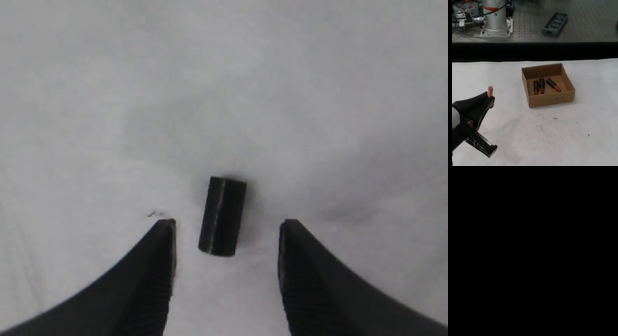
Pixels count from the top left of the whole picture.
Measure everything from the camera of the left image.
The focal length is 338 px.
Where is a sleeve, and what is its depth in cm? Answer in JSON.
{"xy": [223, 215], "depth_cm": 15.8}
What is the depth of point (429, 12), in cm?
17.0
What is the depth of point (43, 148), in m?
0.187
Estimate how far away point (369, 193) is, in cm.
16.5
